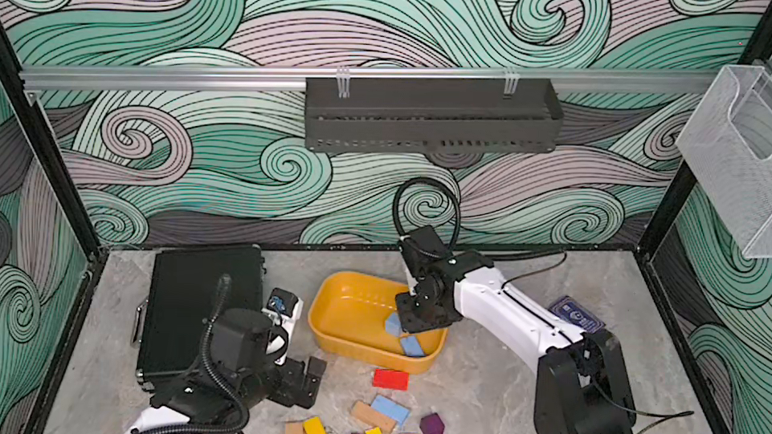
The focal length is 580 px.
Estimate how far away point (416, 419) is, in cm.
97.0
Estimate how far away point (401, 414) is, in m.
0.98
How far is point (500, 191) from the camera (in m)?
1.19
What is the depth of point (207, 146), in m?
1.09
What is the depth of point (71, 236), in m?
1.21
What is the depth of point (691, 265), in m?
1.14
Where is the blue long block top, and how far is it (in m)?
(390, 407), 0.983 m
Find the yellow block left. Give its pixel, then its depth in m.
(315, 427), 0.960 m
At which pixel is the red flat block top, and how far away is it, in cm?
(383, 379), 102.7 cm
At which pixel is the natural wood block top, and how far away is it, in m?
(363, 411), 0.982 m
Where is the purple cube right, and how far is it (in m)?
(431, 426), 0.951 m
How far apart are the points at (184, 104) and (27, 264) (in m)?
0.40
